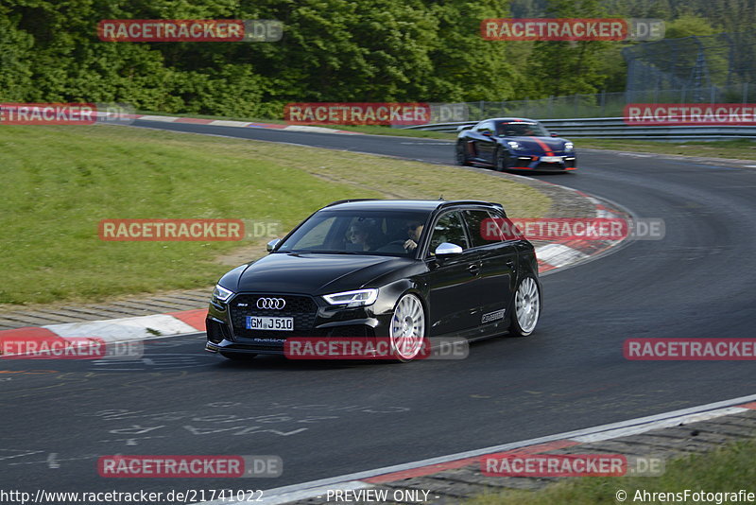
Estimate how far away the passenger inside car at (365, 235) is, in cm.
2007.0
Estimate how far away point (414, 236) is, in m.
19.86
